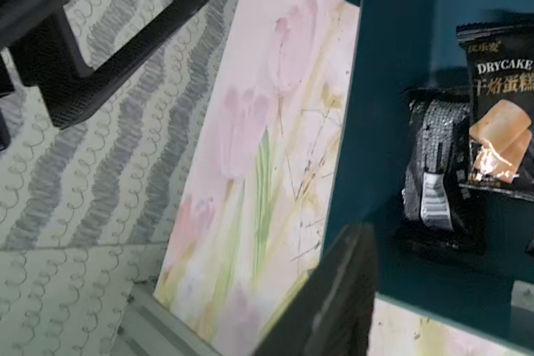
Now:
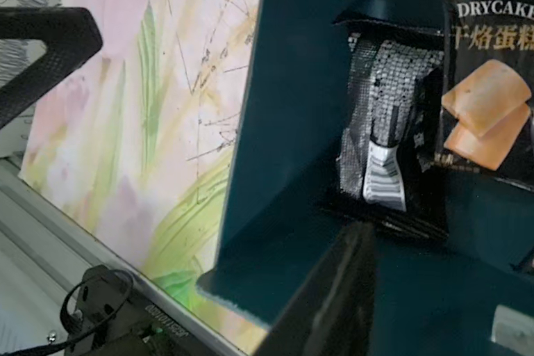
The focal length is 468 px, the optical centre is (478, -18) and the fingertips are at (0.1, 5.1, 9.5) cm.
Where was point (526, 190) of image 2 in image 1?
out of view
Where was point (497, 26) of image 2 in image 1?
[505, 76]
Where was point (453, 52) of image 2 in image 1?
[476, 97]
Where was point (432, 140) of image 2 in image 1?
[467, 167]
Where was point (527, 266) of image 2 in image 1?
[532, 244]
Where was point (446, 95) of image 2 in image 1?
[472, 127]
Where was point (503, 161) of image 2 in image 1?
[516, 174]
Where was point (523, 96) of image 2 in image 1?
[526, 124]
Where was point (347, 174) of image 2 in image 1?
[409, 202]
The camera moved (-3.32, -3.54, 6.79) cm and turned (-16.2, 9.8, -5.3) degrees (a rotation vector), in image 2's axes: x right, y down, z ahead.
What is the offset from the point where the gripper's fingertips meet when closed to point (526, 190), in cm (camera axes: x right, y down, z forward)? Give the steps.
Match in image 1: out of view, so can't triangulate
Depth ≈ 15.3 cm
Right of the camera ≈ 1.6 cm
Down from the camera ≈ 6.4 cm
From the fingertips = (right, down, depth) − fingertips = (1.6, 6.4, 15.3) − (0.1, 5.1, 9.5) = (1.5, 1.3, 5.8) cm
If I closed now, would that point be between the fingertips? no
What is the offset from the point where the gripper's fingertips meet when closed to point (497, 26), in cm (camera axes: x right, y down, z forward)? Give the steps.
Match in image 1: (505, 76)
Lens distortion: small
With the camera's turn undone = (505, 76) rotated by (16.2, -9.8, 5.3) degrees = (422, -59)
Disparity in y = -59 − 26 = -85 px
Pixels from centre = -59 − (-18) = -41 px
Depth = (focal length × move down − pixels from centre × move ahead) ÷ disparity = (468 × (-3.54) − (-41) × 6.79) ÷ (-85) = (-1656.72 − (-278.39)) ÷ (-85) = -1378.33 ÷ (-85) = 16.2 cm
Right of the camera = (x − centre x) × depth ÷ focal length = (497 − 478) × 16.2 ÷ 468 = 0.7 cm
Down from the camera = (y − centre y) × depth ÷ focal length = (26 − (-18)) × 16.2 ÷ 468 = 1.5 cm
From the fingertips = (right, down, depth) − fingertips = (0.7, 1.5, 16.2) − (0.1, 5.1, 9.5) = (0.6, -3.6, 6.7) cm
If I closed now, would that point be between the fingertips? no
